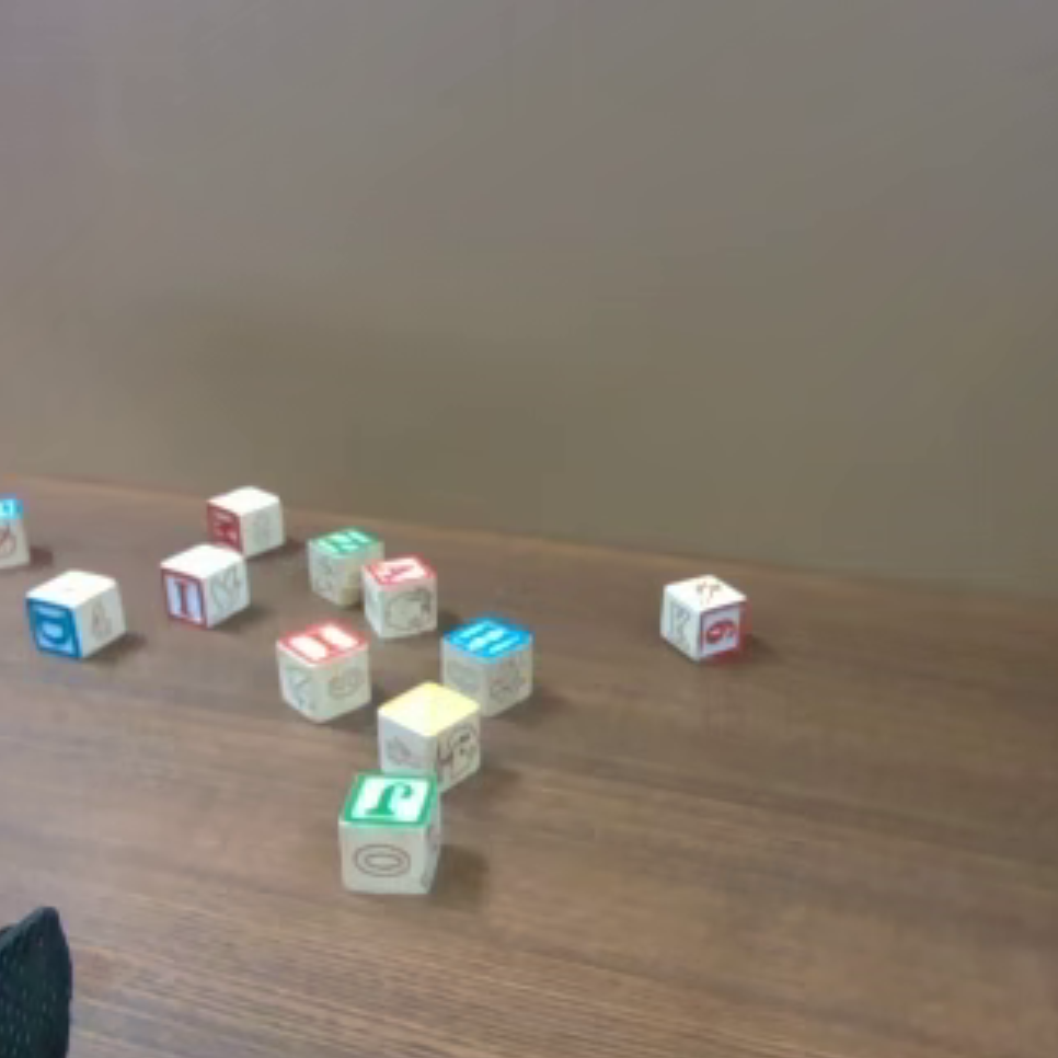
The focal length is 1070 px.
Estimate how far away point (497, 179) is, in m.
0.57
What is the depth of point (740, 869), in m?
0.39
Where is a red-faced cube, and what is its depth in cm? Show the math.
Location: (205, 573)
Opposite edges: (165, 586), (248, 586)
Apparent size = 248 - 165 = 83 px
Physical size ~ 4.0 cm
Distance from the camera = focal length * physical size / apparent size = 1070 * 4.0 / 83 = 51.6 cm
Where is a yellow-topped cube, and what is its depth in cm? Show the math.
Location: (432, 717)
Opposite edges: (379, 737), (478, 737)
Apparent size = 478 - 379 = 99 px
Physical size ~ 3.8 cm
Distance from the camera = focal length * physical size / apparent size = 1070 * 3.8 / 99 = 41.1 cm
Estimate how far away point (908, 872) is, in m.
0.39
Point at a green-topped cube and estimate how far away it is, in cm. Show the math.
Location: (392, 803)
Opposite edges: (391, 773), (391, 892)
Apparent size = 892 - 773 = 119 px
Physical size ~ 4.0 cm
Distance from the camera = focal length * physical size / apparent size = 1070 * 4.0 / 119 = 36.0 cm
